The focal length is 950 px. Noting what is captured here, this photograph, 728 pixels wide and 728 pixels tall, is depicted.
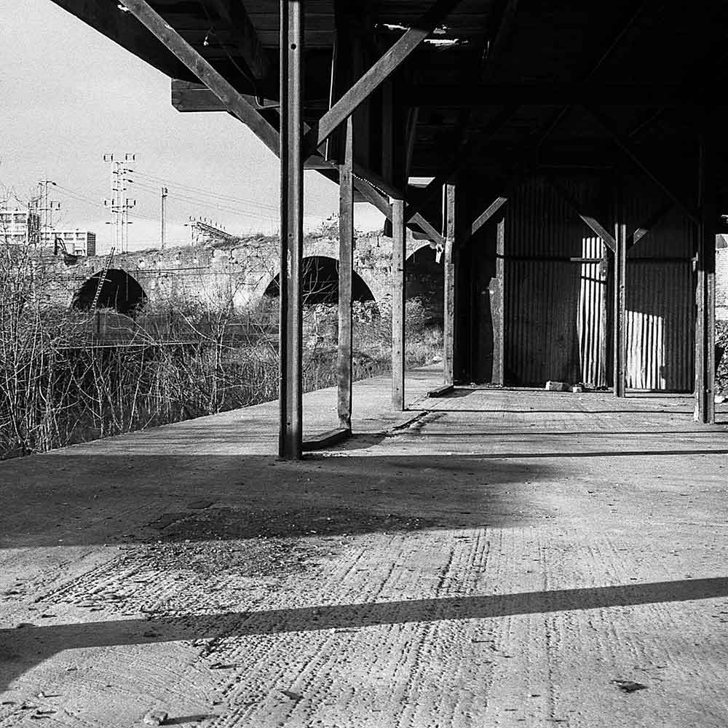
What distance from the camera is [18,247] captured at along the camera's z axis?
11750mm

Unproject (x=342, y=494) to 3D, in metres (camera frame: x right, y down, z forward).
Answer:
(-0.11, 0.70, 5.07)

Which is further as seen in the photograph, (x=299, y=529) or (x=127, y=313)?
(x=127, y=313)

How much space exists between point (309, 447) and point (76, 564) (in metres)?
3.33

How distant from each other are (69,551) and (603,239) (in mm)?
11625

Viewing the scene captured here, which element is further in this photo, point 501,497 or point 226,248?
point 226,248

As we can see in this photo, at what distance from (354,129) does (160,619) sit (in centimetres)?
603

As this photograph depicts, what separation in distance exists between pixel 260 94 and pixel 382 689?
25.4ft

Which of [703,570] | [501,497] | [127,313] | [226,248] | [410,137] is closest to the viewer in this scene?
[703,570]

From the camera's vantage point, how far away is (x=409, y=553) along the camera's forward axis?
3736mm

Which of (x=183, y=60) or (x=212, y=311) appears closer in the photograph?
(x=183, y=60)

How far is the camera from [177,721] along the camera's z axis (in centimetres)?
209

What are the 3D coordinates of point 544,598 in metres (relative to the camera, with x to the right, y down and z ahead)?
(0.59, 0.76, 3.08)

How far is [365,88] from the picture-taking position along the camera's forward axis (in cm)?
659

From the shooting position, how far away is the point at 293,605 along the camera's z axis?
3.00m

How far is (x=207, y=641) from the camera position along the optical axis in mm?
2637

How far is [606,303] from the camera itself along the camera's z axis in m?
15.8

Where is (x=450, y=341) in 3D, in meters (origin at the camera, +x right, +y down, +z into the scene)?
(1.30, -0.35, 14.33)

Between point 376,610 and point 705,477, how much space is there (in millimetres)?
3539

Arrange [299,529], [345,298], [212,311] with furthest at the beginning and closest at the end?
[212,311], [345,298], [299,529]

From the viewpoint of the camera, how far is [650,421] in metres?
9.62

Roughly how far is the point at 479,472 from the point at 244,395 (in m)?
10.7

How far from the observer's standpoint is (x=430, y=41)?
31.2 ft
